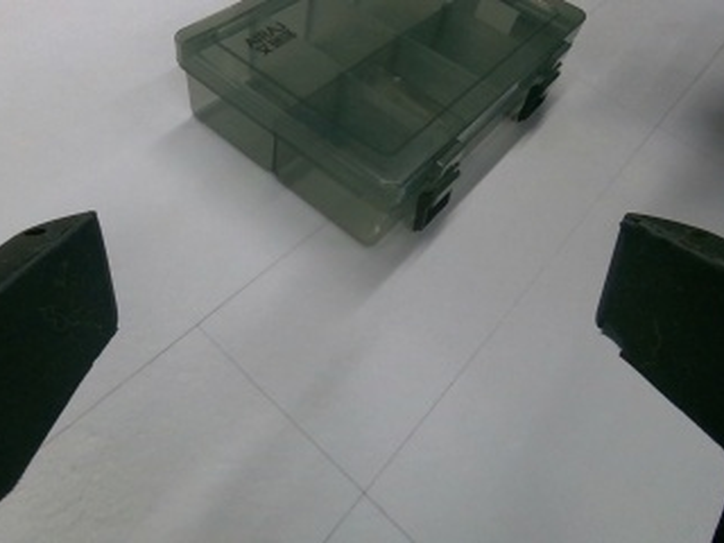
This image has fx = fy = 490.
what depth is point x=440, y=476 at
Answer:
187 mm
distance the box at x=385, y=91 and point x=514, y=186
Answer:
95 mm
Looking at this photo, what's the depth of the box at x=385, y=91?
Answer:
231 mm
Estimate the true distance between point x=19, y=39 and point x=562, y=32.
Answer:
311 mm
Tell me the distance from the viewpoint to point x=19, y=39.
Answer:
269 mm
Please determine how far apart point x=480, y=148 and point x=84, y=243 are.
Answer:
250 mm
